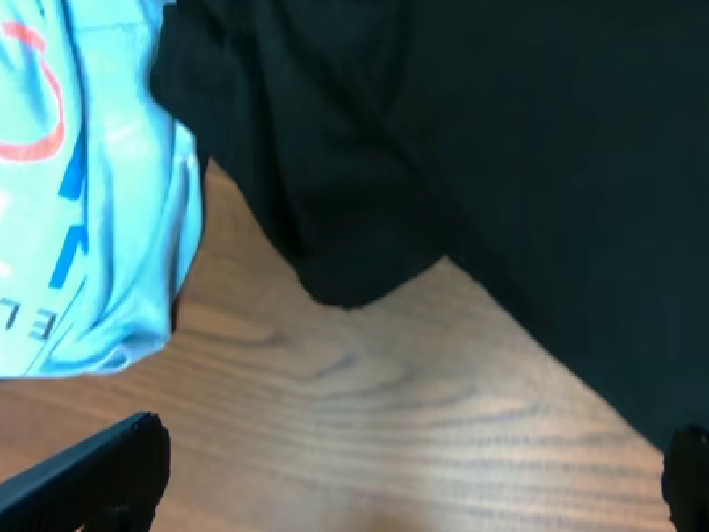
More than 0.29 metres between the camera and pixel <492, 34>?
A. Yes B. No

B.

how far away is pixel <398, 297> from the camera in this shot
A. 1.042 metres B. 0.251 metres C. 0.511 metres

B.

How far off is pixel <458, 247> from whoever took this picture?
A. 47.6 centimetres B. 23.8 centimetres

B.

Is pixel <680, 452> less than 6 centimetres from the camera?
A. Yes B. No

B.

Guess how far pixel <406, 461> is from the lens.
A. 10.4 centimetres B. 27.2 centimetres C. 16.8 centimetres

B.

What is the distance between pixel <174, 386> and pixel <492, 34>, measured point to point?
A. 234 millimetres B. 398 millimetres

A.

